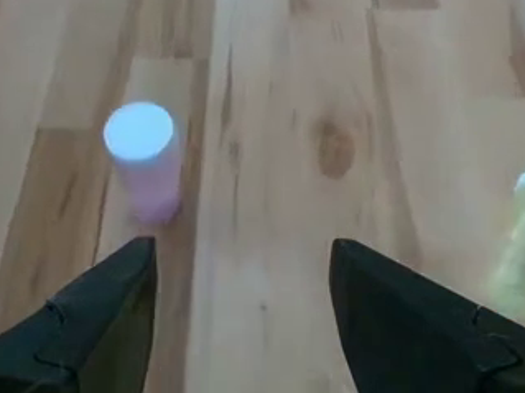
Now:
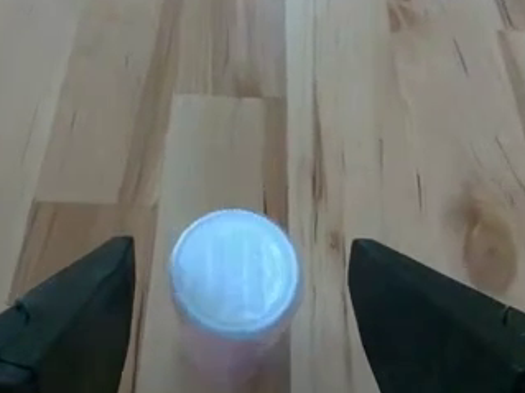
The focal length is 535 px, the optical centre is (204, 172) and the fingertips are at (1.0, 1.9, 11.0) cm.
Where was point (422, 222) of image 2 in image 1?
[293, 137]
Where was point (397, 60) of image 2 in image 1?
[290, 32]
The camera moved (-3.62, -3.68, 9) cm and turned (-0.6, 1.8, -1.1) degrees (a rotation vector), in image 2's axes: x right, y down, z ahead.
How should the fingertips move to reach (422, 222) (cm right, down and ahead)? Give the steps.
Same point in image 1: (293, 137)
Lens distortion: small
With the camera's turn undone = (293, 137) rotated by (0.6, -1.8, 1.1) degrees = (277, 133)
Parallax in x = 277 - 422 = -145 px
Pixels from centre = 277 - 204 = 73 px
Depth = (focal length * move right - pixels from centre * move ahead) / parallax = (535 * (-3.62) - 73 * 9) / (-145) = (-1936.7 - 657) / (-145) = -2593.7 / (-145) = 17.9 cm
Right of the camera = (x - centre x) * depth / focal length = (422 - 204) * 17.9 / 535 = 7.3 cm
Down from the camera = (y - centre y) * depth / focal length = (222 - 172) * 17.9 / 535 = 1.7 cm
Offset = (right, down, depth) - fingertips = (7.3, 1.7, 17.9) - (1.0, 1.9, 11.0) = (6.3, -0.2, 6.9) cm
Between the fingers? no
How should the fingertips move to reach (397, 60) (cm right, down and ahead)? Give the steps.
Same point in image 1: (290, 32)
Lens distortion: small
With the camera's turn undone = (290, 32) rotated by (0.6, -1.8, 1.1) degrees = (276, 28)
Parallax in x = 276 - 397 = -121 px
Pixels from centre = 276 - 204 = 72 px
Depth = (focal length * move right - pixels from centre * move ahead) / parallax = (535 * (-3.62) - 72 * 9) / (-121) = (-1936.7 - 648) / (-121) = -2584.7 / (-121) = 21.4 cm
Right of the camera = (x - centre x) * depth / focal length = (397 - 204) * 21.4 / 535 = 7.7 cm
Down from the camera = (y - centre y) * depth / focal length = (60 - 172) * 21.4 / 535 = -4.5 cm
Offset = (right, down, depth) - fingertips = (7.7, -4.5, 21.4) - (1.0, 1.9, 11.0) = (6.7, -6.4, 10.4) cm
Between the fingers? no
